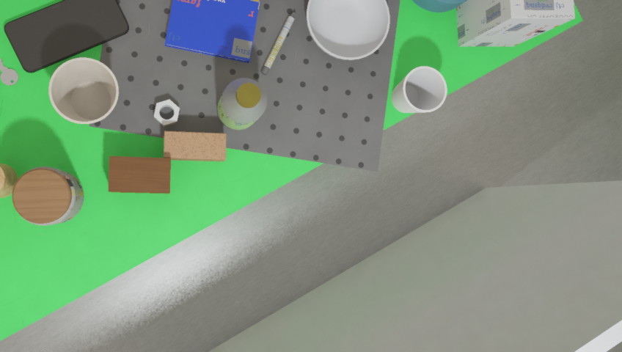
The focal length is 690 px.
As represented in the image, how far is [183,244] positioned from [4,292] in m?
0.711

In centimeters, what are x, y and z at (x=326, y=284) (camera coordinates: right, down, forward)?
(3.8, 26.1, 166.6)

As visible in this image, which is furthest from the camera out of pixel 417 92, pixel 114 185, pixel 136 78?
pixel 417 92

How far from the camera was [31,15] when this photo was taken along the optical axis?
0.933 metres

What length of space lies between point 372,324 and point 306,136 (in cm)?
38.2

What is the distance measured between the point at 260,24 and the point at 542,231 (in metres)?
0.610

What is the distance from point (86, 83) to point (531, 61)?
1.265m

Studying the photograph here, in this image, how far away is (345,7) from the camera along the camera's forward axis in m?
1.029

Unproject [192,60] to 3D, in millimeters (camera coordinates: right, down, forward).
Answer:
(-169, -165, 983)

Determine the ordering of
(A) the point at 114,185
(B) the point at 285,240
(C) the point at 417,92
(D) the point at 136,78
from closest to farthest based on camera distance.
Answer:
(A) the point at 114,185, (D) the point at 136,78, (C) the point at 417,92, (B) the point at 285,240

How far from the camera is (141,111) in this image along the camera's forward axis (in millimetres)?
966

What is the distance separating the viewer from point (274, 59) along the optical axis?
100.1cm

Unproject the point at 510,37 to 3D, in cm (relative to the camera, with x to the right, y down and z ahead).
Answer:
(29.7, -20.5, 102.3)

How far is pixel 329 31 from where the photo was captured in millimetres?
1022

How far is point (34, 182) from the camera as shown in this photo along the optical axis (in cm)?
82.1

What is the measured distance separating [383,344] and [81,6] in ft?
2.190

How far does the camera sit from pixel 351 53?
1.015 metres

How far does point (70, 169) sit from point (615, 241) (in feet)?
2.544

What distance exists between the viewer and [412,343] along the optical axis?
1.017m

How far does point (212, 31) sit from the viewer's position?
3.204 feet

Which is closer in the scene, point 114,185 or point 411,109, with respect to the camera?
point 114,185

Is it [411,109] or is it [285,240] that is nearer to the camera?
[411,109]
